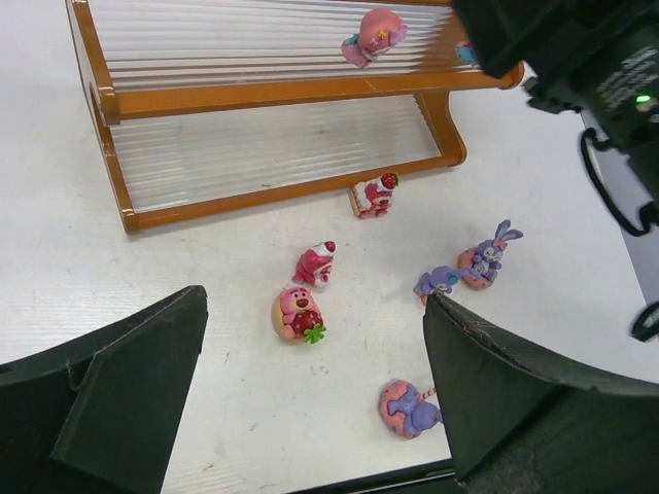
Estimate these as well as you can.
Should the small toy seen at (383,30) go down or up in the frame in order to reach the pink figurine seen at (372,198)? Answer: down
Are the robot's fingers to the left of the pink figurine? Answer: yes
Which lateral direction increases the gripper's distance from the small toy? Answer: left
